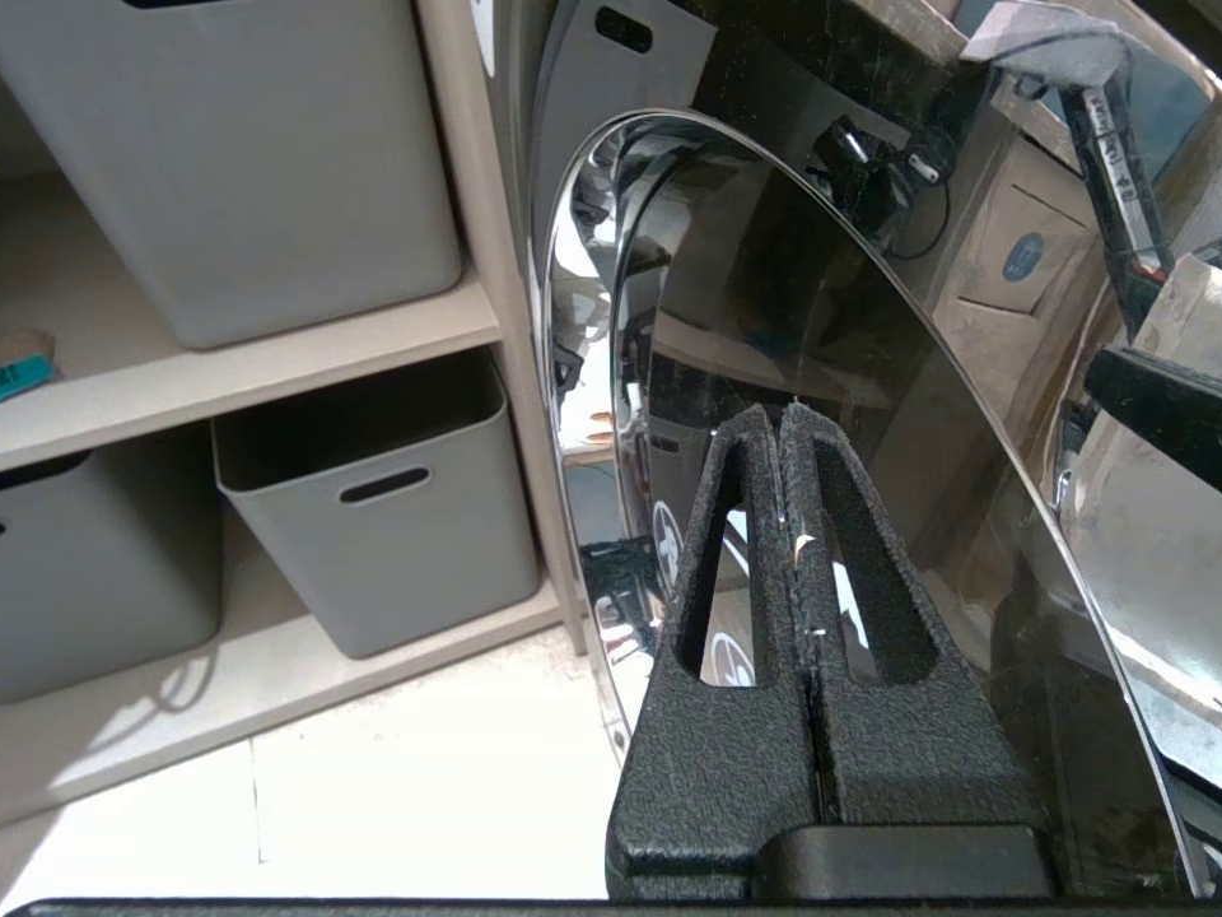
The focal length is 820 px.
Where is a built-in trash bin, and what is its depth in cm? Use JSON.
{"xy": [368, 466], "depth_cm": 72.5}
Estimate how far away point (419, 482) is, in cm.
76.1
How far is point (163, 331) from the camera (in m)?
0.670
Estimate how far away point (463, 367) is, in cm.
92.5
